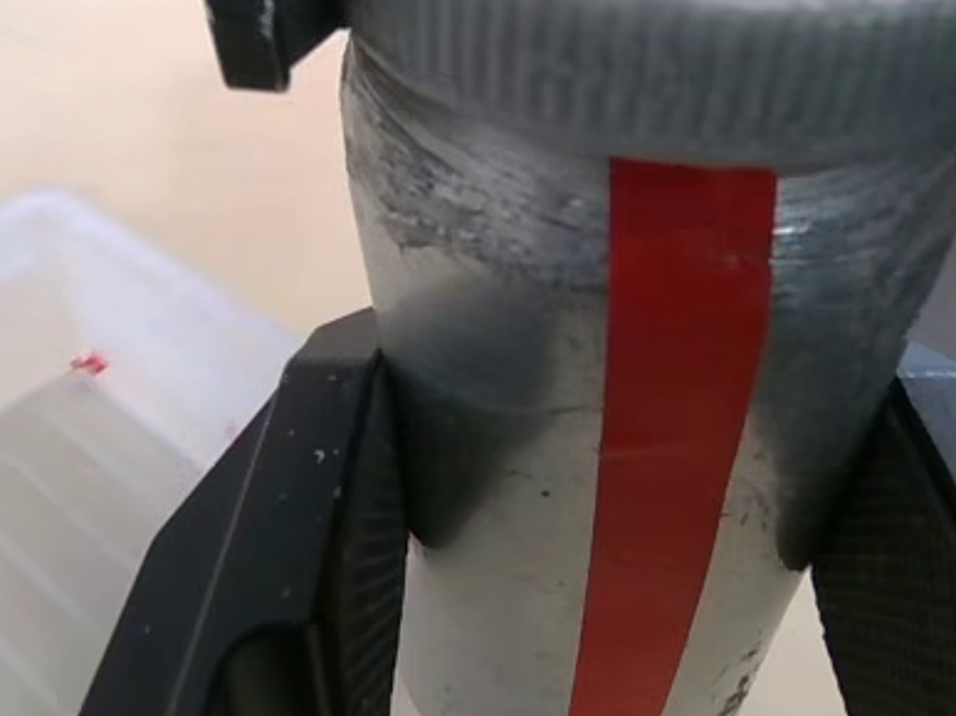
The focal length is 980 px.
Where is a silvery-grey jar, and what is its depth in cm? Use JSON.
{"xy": [480, 616], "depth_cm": 8.4}
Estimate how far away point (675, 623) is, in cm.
7.9
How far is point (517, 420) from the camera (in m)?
0.07
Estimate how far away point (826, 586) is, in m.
0.08
